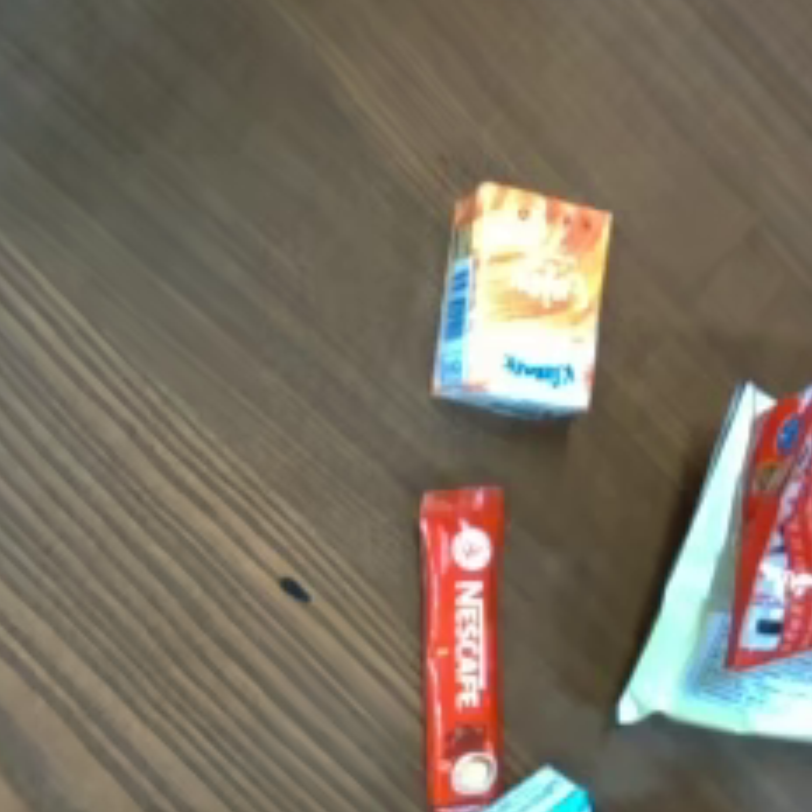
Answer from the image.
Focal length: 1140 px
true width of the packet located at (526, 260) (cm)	5.4
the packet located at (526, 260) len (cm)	7.7
